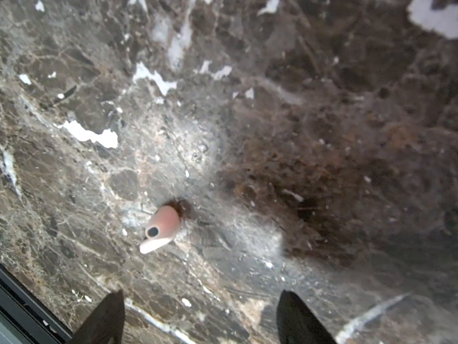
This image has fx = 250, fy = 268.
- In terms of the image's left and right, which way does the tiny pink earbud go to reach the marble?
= right
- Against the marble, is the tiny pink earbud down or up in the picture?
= down
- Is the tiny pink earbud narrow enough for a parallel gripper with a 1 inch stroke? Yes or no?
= yes
